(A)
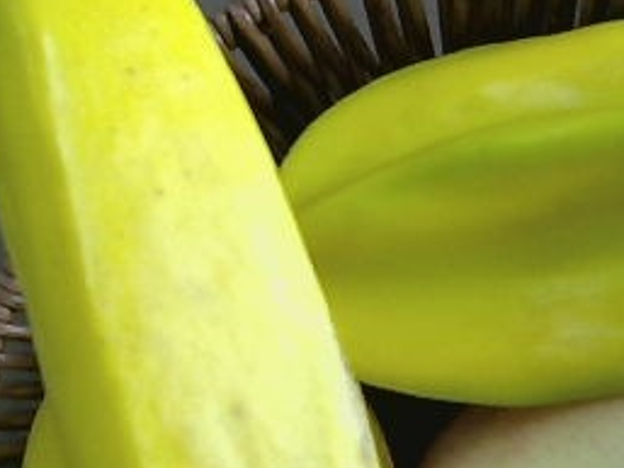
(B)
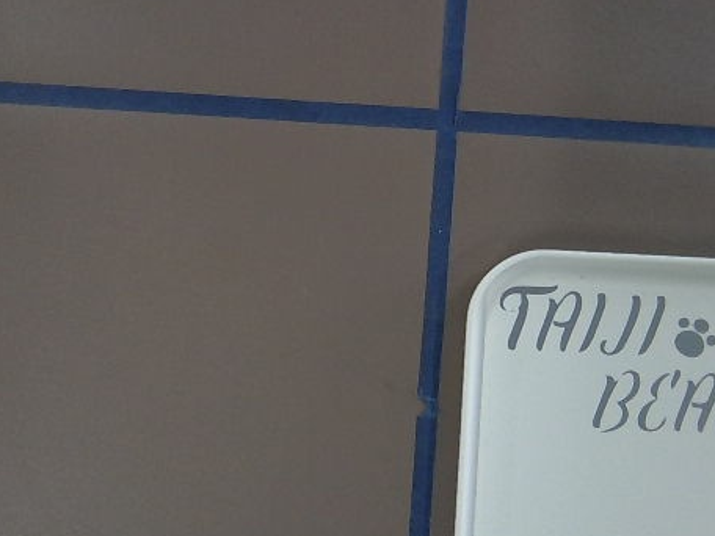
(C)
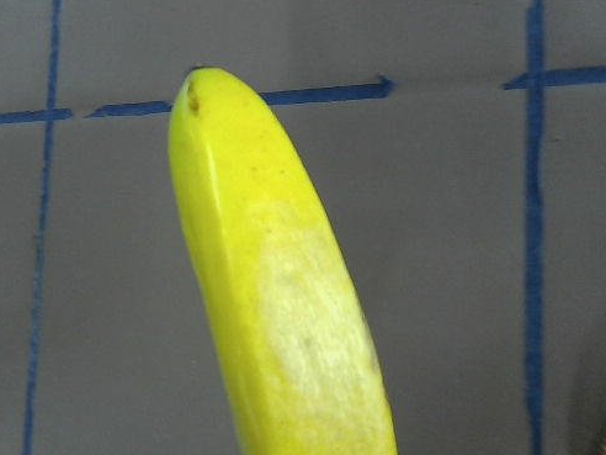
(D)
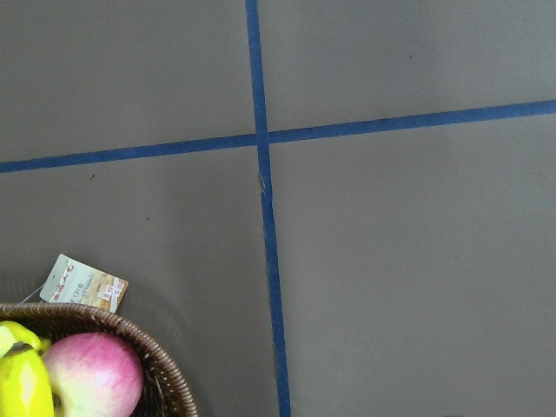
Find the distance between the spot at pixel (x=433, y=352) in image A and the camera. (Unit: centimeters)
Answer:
Estimated at 20.2 cm.
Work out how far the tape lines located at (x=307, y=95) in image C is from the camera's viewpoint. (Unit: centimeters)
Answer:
Somewhere near 40.9 cm.
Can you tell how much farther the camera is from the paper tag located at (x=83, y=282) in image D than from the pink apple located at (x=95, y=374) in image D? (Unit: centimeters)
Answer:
The paper tag located at (x=83, y=282) in image D is farther by 6.5 cm.
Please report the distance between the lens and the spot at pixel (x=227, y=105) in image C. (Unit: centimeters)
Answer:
About 15.0 cm.
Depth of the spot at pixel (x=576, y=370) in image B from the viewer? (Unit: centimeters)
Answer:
35.3 cm, roughly.
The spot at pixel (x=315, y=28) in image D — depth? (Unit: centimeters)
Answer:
33.6 cm or so.
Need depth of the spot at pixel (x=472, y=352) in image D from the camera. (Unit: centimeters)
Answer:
Looks like 32.7 cm.
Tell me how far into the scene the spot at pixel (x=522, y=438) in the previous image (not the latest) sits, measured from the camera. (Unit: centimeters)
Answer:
I'd estimate 34.8 cm.
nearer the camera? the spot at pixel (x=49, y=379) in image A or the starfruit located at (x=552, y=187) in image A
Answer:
The spot at pixel (x=49, y=379) in image A is closer.
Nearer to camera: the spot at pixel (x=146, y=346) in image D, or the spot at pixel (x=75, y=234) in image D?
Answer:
The spot at pixel (x=146, y=346) in image D, it seems.
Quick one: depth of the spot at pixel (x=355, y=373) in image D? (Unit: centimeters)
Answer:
The depth is 34.1 cm.
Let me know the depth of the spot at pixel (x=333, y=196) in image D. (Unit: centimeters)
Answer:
Maybe 33.8 cm.
